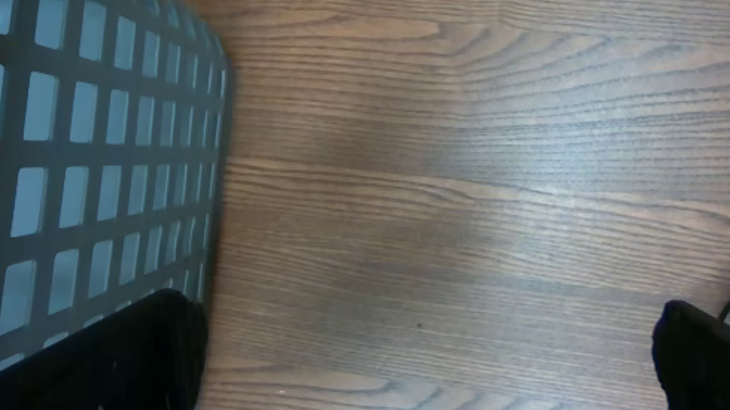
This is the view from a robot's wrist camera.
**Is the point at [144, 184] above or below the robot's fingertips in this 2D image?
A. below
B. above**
B

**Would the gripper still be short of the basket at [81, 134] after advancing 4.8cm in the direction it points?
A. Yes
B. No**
A

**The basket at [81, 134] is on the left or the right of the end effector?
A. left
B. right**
A

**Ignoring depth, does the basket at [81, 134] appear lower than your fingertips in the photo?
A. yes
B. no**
B

